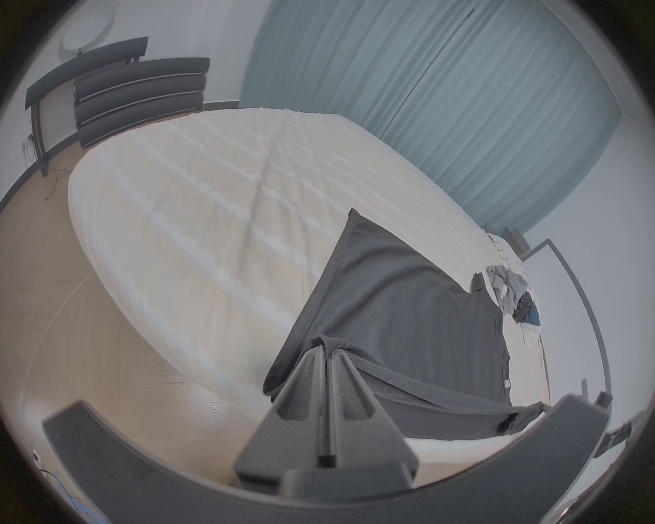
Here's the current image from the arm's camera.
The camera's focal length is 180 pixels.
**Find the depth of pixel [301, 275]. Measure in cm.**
20.8 centimeters.

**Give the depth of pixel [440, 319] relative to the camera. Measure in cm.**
27.4 centimeters.

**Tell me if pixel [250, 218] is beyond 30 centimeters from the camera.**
No.

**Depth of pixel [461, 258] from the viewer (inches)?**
19.4 inches.

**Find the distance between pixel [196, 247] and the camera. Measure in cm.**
16.5 centimeters.

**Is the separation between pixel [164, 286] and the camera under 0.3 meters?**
Yes.

